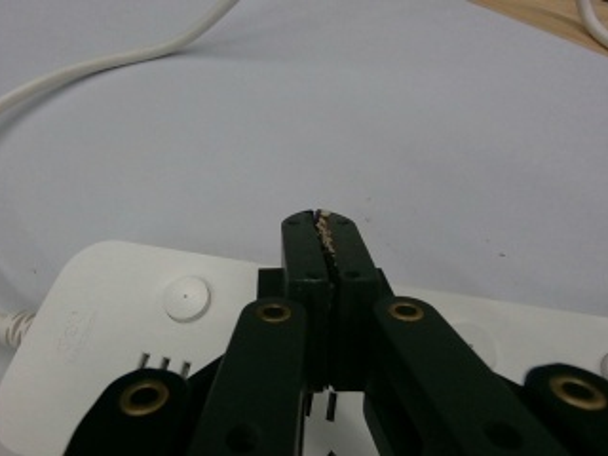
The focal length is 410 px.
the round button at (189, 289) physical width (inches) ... 0.5
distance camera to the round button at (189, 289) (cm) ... 12.9
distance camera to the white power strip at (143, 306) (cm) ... 12.8
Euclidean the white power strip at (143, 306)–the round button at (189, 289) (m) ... 0.015
